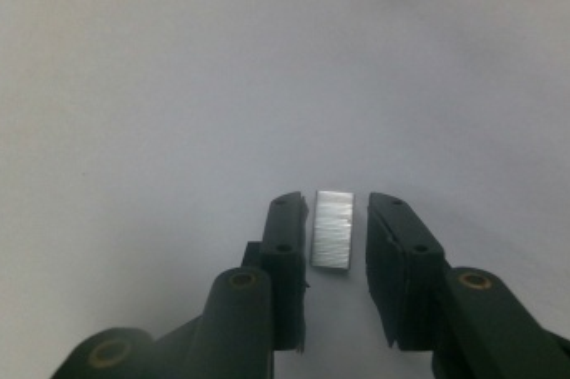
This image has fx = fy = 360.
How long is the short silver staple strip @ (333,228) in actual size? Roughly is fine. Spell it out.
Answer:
Twenty-six millimetres.
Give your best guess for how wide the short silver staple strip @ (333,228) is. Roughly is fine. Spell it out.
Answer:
Thirteen millimetres.
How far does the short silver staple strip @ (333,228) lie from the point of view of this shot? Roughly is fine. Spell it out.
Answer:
One hundred twenty-two millimetres.
